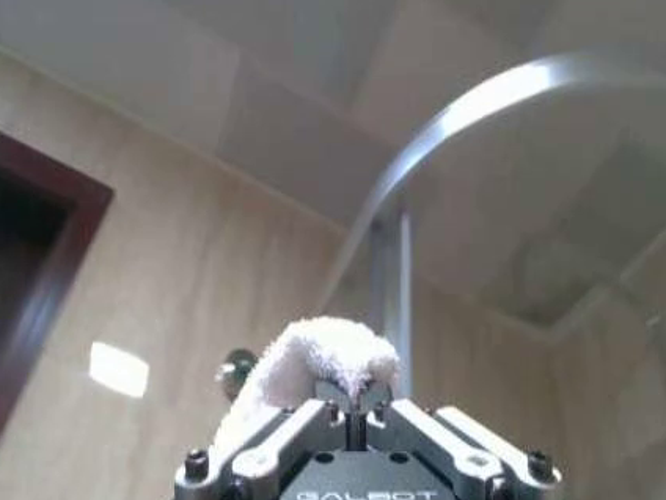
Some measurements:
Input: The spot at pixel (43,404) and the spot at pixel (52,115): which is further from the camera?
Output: the spot at pixel (52,115)
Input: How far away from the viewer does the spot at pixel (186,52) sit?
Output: approx. 131 centimeters
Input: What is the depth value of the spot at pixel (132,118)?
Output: approx. 143 centimeters
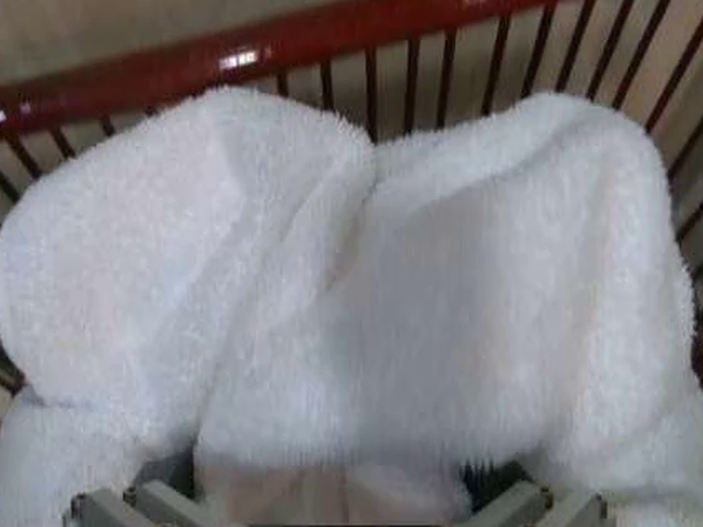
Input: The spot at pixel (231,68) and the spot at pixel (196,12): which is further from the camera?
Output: the spot at pixel (196,12)
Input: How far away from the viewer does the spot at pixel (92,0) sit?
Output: approx. 23 centimeters
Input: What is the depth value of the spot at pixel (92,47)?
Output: approx. 25 centimeters
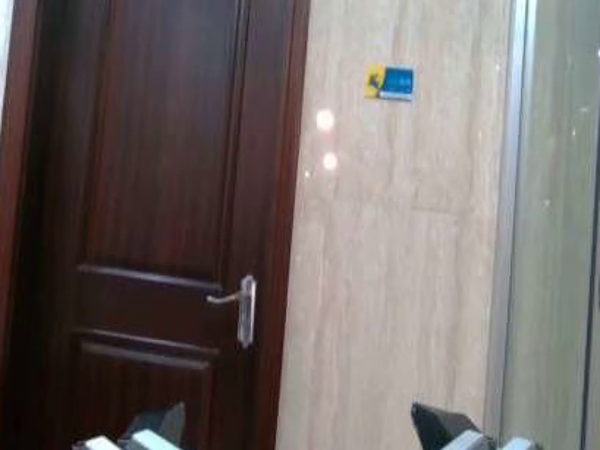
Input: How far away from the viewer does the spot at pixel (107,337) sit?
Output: approx. 132 centimeters
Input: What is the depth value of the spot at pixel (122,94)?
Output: approx. 139 centimeters
